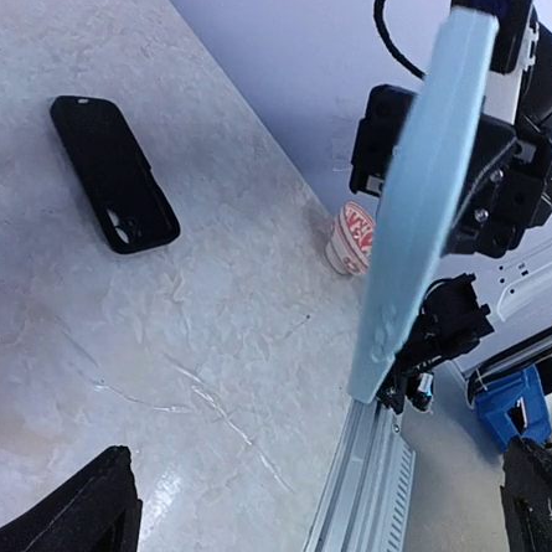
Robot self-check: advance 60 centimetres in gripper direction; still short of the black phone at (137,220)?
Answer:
no
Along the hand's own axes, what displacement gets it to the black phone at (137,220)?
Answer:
The gripper should go 14.0 centimetres to the left, 3.3 centimetres down and 24.6 centimetres forward.
